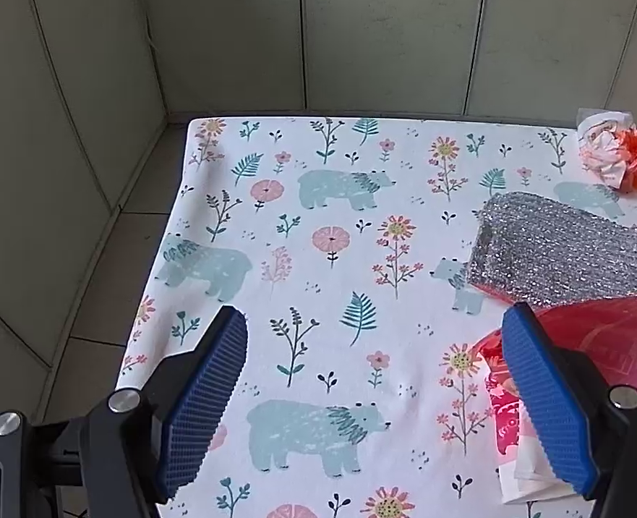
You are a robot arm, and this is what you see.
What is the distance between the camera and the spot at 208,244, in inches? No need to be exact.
11 in.
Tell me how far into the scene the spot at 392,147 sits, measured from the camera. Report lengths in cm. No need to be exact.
32 cm.
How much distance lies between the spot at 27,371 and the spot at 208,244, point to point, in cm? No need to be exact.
57 cm.
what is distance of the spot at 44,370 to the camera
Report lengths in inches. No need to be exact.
26 in.
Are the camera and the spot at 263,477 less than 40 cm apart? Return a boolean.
True
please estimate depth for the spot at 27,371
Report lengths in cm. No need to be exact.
61 cm.
